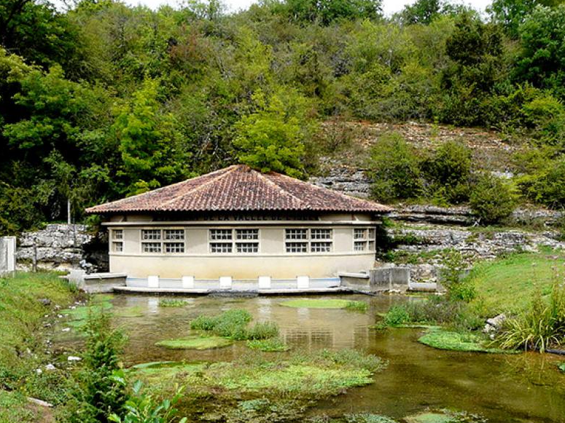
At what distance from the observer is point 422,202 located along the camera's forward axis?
80.5 ft

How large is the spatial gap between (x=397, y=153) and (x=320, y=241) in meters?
8.24

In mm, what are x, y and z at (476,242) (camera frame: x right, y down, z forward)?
(8285, 1303, 21265)

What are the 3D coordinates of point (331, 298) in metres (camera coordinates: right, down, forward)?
(1.63, 2.91, 16.82)

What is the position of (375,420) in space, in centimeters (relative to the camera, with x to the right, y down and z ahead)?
(112, 250, 595)

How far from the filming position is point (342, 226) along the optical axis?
1983cm

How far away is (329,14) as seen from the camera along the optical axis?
1696 inches

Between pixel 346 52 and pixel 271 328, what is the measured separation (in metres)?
28.2

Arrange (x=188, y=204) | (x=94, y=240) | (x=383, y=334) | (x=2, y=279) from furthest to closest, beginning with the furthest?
(x=94, y=240)
(x=188, y=204)
(x=2, y=279)
(x=383, y=334)

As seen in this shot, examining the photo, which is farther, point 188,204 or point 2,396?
point 188,204

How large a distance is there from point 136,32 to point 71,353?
28333 millimetres

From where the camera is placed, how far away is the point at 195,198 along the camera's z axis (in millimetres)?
19705

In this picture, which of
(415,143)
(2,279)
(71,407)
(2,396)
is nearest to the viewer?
(71,407)

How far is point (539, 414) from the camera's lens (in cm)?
612

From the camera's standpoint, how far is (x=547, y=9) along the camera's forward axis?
30.7 m

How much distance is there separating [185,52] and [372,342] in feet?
86.7

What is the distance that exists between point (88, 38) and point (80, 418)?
2963cm

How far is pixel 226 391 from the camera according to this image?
721cm

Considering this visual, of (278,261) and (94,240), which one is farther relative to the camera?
(94,240)

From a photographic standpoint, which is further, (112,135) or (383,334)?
(112,135)

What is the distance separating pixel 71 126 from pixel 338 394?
22616 millimetres

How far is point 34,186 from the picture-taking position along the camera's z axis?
24423 millimetres

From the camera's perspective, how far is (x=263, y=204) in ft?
62.1
